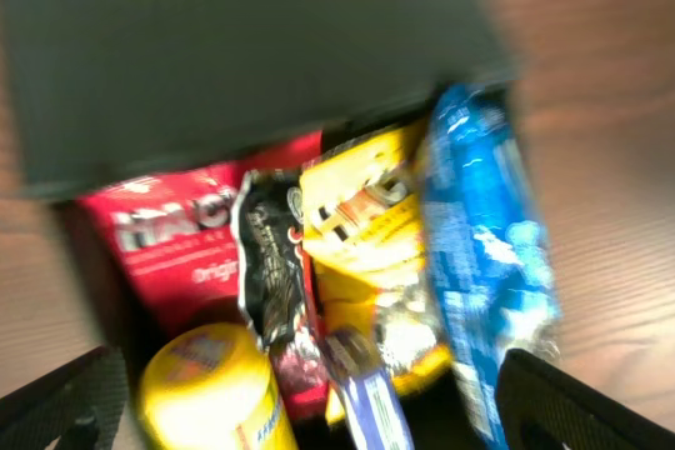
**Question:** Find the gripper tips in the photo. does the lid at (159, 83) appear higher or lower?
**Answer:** In the photo, the lid at (159, 83) appears higher than the gripper tips.

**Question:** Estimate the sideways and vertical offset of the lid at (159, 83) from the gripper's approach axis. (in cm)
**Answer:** Move the gripper 5.4 cm to the left and 5.4 cm up.

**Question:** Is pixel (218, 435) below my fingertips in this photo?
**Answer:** Yes.

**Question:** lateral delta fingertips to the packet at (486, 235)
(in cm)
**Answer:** About 7.4 cm to the right, I think.

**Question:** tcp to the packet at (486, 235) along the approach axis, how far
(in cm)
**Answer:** The packet at (486, 235) is 7.7 cm ahead.

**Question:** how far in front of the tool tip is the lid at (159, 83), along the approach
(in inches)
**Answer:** Around 3.4 in to go.

